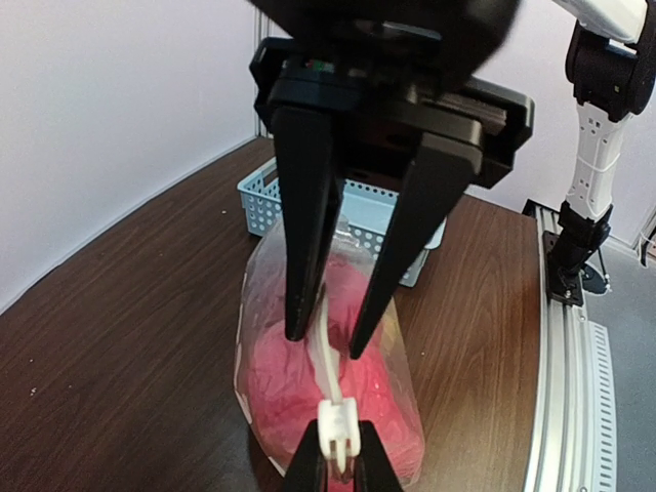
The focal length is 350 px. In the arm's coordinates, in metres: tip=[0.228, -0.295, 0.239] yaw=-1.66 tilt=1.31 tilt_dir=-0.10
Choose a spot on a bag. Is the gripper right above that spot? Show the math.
Bag: at (277, 388)
Spot straight below the gripper: (340, 434)
Error right in the image ≈ -0.022 m
Error up in the image ≈ 0.023 m
Image right, in the arm's axes = (cos(yaw), sin(yaw)) = (cos(-1.66), sin(-1.66)) = (-0.089, -0.996)
Image up, in the arm's axes = (-sin(yaw), cos(yaw)) = (0.996, -0.089)
Move = error right × image right + error up × image up = -0.022 × (-0.089, -0.996) + 0.023 × (0.996, -0.089) = (0.025, 0.020) m
Goal = tip + move = (0.228, -0.295) + (0.025, 0.020) = (0.253, -0.275) m
Length of the move = √(0.025² + 0.020²) = 0.032 m
Lined up (within 0.02 m)? 0.032 ≥ 0.02, so no
